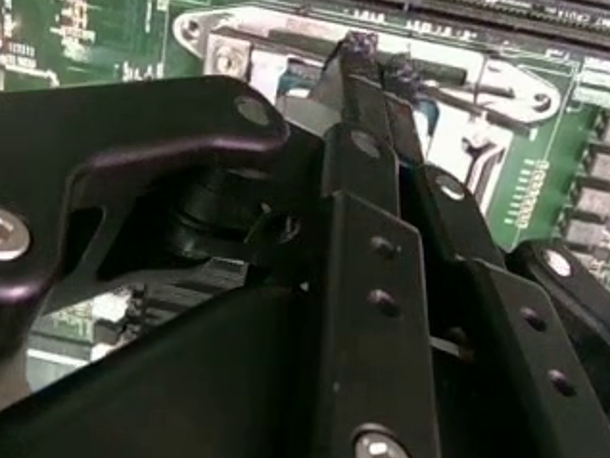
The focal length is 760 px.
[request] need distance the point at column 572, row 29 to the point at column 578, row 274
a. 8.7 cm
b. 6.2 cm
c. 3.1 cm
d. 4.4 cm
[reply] a. 8.7 cm
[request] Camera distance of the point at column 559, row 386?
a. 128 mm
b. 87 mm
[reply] b. 87 mm
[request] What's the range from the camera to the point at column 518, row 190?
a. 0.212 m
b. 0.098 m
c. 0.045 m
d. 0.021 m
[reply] a. 0.212 m
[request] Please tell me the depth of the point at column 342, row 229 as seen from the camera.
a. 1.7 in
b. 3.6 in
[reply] b. 3.6 in
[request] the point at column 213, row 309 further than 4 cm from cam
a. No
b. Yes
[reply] b. Yes
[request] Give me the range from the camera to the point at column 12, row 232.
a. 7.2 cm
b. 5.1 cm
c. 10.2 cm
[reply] a. 7.2 cm
